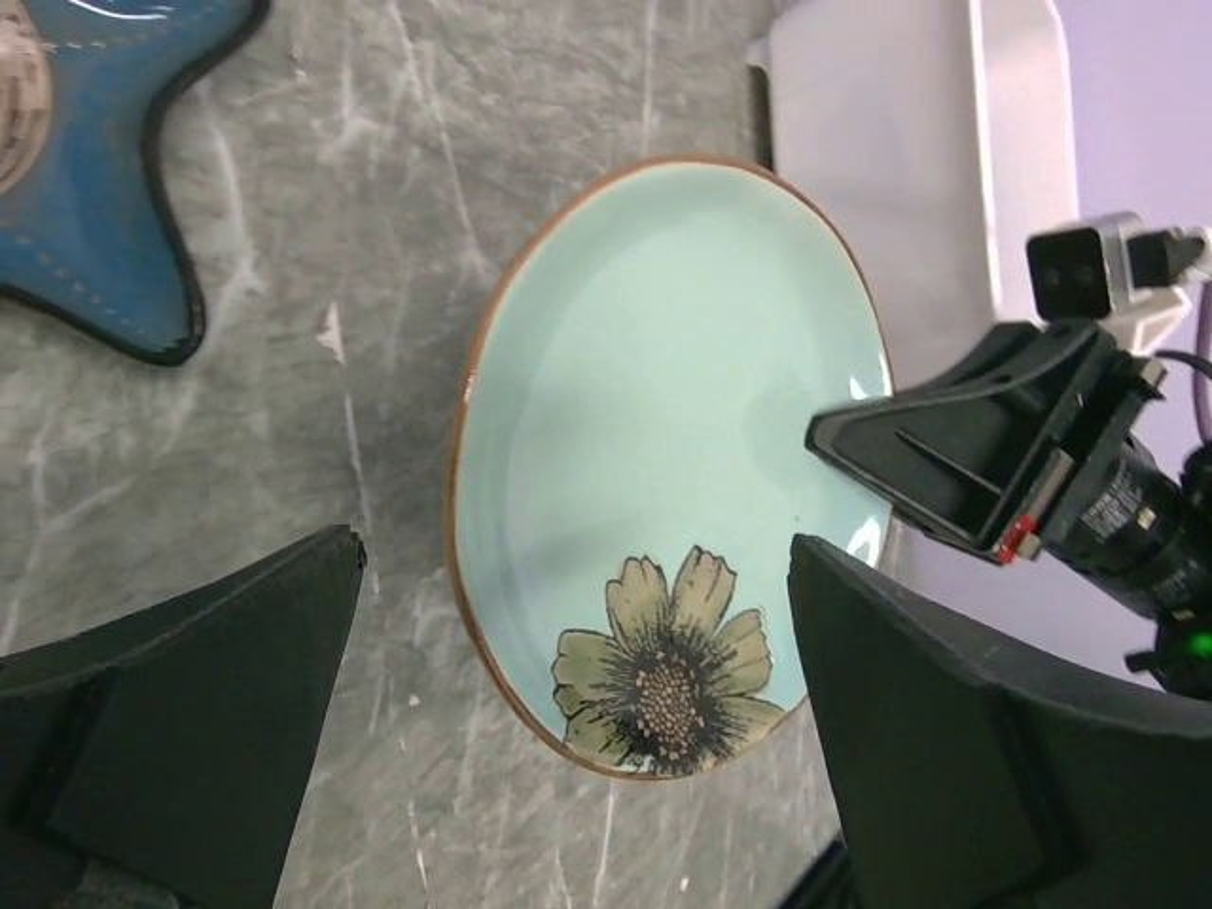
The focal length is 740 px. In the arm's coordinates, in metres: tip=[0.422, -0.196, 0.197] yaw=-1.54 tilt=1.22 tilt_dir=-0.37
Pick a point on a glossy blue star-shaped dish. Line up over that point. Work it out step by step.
Glossy blue star-shaped dish: pixel (95, 180)
Going straight down, the gripper lands at: (447, 550)
Offset right in the picture ≈ -0.061 m
Offset up in the picture ≈ 0.113 m
Picture right, in the arm's axes = (cos(yaw), sin(yaw)) = (cos(-1.54), sin(-1.54)) = (0.031, -1.000)
Picture up, in the arm's axes = (-sin(yaw), cos(yaw)) = (1.000, 0.031)
Move = offset right * picture right + offset up * picture up = -0.061 * (0.031, -1.000) + 0.113 * (1.000, 0.031) = (0.111, 0.065) m
Target = tip + move = (0.422, -0.196) + (0.111, 0.065) = (0.533, -0.131) m
Distance to move = sqrt(0.111^2 + 0.065^2) = 0.129 m
Already lined up (within 0.02 m)? 0.129 >= 0.02, so no
